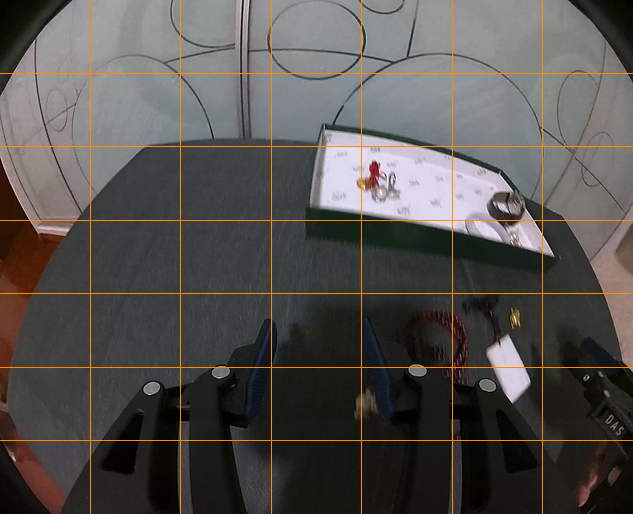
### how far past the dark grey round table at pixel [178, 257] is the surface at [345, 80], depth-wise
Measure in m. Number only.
0.115

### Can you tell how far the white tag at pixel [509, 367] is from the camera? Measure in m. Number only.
0.146

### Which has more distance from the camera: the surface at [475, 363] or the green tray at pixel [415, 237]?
green tray at pixel [415, 237]

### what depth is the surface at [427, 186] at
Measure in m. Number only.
0.299

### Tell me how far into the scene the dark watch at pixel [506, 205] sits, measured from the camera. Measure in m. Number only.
0.298

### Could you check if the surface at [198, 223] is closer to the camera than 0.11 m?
Nope.

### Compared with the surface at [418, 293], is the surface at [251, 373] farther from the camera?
Nope.

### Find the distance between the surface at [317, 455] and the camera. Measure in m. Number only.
0.112

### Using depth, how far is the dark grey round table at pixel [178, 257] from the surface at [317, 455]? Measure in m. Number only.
0.190

